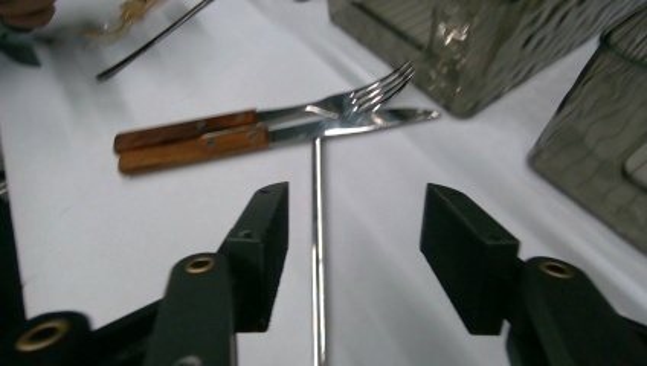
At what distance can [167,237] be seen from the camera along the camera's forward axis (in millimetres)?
187

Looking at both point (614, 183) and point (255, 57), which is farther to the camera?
point (255, 57)

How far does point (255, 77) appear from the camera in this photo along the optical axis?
0.819ft

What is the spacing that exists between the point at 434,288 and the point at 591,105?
10.3 cm

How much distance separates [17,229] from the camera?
205 mm

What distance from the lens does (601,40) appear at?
0.123 m

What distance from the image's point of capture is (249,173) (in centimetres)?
20.3

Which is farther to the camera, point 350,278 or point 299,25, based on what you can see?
point 299,25

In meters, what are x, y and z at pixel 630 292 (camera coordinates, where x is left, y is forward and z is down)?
(-0.135, 0.145, 0.048)

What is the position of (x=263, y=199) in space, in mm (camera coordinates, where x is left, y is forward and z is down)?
(17, 93, 5)

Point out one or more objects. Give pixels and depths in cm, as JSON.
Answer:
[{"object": "metal chopstick", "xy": [318, 252], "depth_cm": 17.1}]

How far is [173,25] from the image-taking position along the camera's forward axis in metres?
0.301

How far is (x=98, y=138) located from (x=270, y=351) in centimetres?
19.7

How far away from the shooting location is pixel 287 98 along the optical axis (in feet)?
0.763

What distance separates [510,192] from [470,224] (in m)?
0.119

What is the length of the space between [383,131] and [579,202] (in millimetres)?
109

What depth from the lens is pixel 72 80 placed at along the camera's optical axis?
0.917 ft

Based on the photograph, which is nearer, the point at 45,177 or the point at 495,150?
the point at 495,150
